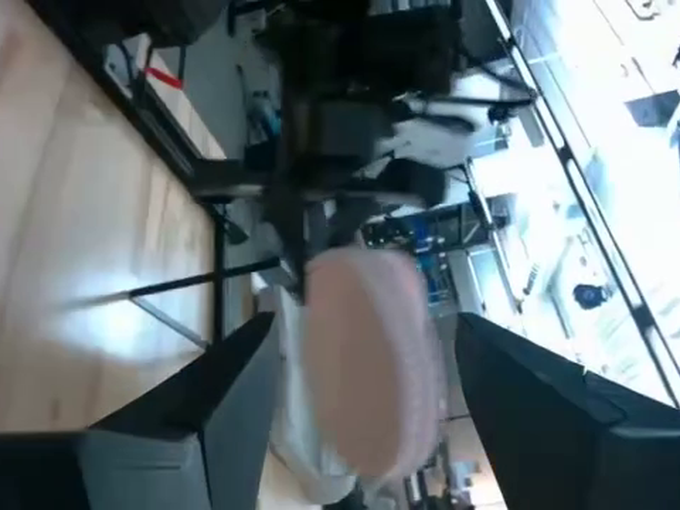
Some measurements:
Input: the spot at column 41, row 383 or the spot at column 126, row 408 nearer to camera
Output: The spot at column 126, row 408.
Input: Between the spot at column 242, row 106 and the spot at column 129, row 251, which is further from where the shot was taken?
Output: The spot at column 242, row 106.
Input: Judging from the image, how far is the spot at column 41, row 383 from the spot at column 126, row 408?
Output: 38.2 cm.
Input: Need depth of the spot at column 499, row 208 from the camera.
Output: 520.1 cm.
Input: The spot at column 499, row 208 to the spot at column 242, row 106, how far?
Output: 298.3 cm.
Input: Next, the distance between the spot at column 43, row 384 and the spot at column 3, row 65.
Output: 28.0 cm.
Input: Depth reading at the spot at column 3, row 65?
Output: 40.0 cm.
Input: Is the spot at column 43, row 384 more distant from the camera than 89 cm? Answer yes or no.
Output: No.
